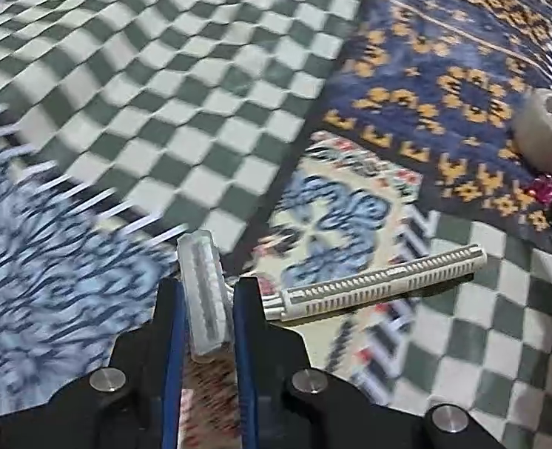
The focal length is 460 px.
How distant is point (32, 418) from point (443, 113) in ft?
0.63

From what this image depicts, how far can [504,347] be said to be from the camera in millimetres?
136

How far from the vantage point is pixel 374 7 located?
211mm

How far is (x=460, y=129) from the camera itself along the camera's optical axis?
0.19 metres

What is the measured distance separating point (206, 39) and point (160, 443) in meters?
0.18

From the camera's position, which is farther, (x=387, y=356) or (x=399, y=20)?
(x=399, y=20)

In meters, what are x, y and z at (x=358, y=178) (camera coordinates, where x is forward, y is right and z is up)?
(0.167, 0.031, 0.017)

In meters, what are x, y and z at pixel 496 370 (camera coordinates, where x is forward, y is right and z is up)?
(0.132, 0.073, -0.048)

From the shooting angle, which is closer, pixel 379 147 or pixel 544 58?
pixel 379 147

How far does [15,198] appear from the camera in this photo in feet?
0.45

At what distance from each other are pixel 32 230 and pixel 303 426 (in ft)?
0.36

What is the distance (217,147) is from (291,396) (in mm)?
110

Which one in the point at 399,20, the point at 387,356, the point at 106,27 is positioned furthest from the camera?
the point at 399,20

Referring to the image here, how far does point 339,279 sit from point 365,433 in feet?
0.23

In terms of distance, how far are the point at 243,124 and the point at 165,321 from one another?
9.7 centimetres

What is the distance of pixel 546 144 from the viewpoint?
0.17 m

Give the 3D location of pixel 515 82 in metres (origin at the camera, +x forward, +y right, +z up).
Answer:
(0.202, 0.125, 0.068)

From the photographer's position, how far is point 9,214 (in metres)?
0.14

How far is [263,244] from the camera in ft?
0.48

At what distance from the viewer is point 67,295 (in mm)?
127

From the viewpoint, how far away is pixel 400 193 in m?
0.17

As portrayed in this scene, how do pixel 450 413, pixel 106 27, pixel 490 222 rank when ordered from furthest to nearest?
pixel 106 27 → pixel 490 222 → pixel 450 413
